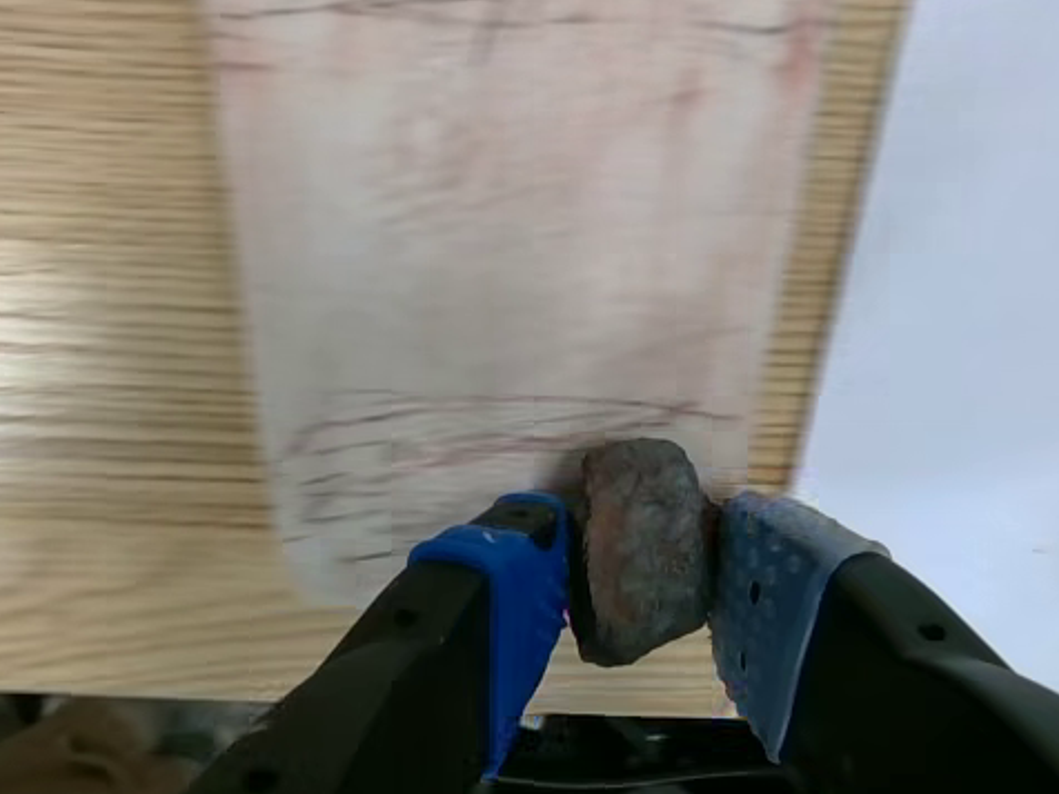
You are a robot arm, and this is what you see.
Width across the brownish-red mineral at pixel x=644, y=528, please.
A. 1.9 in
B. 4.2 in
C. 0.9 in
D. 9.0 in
C
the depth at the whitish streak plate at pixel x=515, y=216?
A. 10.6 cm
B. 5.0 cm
A
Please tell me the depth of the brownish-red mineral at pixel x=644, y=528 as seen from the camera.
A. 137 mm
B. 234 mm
A
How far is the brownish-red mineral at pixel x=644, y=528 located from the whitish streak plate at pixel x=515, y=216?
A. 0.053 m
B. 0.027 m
A
